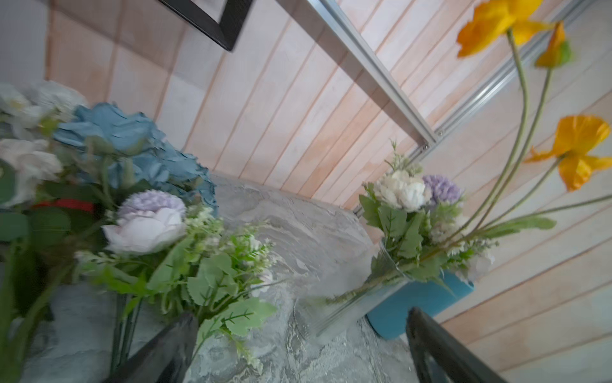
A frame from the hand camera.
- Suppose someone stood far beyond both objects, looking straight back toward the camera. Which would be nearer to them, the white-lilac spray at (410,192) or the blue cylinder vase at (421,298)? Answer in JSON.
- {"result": "the blue cylinder vase"}
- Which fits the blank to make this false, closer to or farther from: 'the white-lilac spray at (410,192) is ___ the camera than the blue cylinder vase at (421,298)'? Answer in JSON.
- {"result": "farther from"}
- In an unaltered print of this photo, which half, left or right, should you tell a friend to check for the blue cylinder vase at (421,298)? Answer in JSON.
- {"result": "right"}
